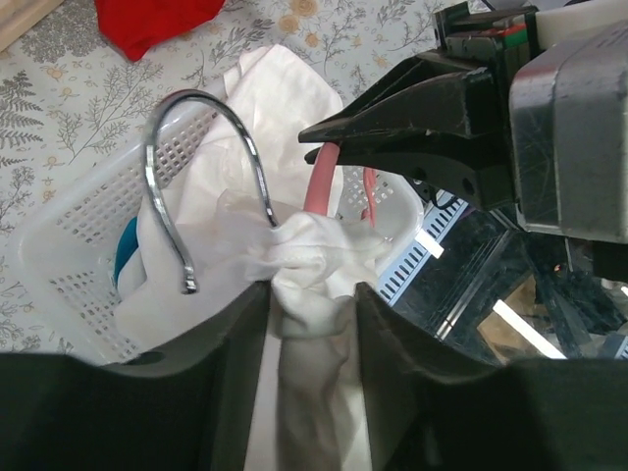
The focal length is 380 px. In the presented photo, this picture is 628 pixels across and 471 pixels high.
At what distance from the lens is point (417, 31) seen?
589 mm

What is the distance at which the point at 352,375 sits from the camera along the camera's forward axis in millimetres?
133

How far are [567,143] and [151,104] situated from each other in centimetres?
50.1

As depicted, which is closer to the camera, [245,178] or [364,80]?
[245,178]

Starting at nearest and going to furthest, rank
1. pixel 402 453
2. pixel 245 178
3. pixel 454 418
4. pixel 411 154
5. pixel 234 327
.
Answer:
pixel 454 418 < pixel 402 453 < pixel 234 327 < pixel 411 154 < pixel 245 178

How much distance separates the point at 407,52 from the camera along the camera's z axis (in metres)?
0.579

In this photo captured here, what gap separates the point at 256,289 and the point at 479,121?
96mm

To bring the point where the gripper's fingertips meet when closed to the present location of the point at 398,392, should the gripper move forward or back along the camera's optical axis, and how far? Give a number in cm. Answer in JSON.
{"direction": "back", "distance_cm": 8.2}

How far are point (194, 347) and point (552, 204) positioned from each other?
90 millimetres

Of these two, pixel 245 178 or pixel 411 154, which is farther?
pixel 245 178

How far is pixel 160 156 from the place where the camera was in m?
0.399

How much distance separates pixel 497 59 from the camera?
121mm

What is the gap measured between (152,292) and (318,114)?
10.07 inches

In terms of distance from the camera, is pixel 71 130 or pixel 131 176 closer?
pixel 131 176

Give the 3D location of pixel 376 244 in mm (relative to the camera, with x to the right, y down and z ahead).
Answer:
(29, 2, 182)

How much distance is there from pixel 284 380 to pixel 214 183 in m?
0.254

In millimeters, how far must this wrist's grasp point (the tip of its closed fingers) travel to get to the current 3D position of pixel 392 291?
388

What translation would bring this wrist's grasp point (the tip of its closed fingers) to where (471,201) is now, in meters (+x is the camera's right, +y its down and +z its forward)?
(0.066, -0.034, 0.002)

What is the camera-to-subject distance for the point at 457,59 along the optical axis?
154 millimetres

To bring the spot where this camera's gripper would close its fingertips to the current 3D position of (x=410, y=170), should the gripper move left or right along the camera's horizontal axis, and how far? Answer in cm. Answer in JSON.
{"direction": "right", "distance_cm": 4.8}

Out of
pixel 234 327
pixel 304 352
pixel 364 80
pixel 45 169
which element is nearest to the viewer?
pixel 234 327

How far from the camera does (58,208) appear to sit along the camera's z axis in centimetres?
34.7

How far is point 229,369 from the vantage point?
8.1cm

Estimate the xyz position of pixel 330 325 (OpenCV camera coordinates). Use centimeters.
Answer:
(0.5, 3.0, 13.6)

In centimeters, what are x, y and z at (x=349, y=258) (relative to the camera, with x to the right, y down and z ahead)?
(1.4, 0.8, 16.2)

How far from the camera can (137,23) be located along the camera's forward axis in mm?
457

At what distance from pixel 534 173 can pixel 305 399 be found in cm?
9.7
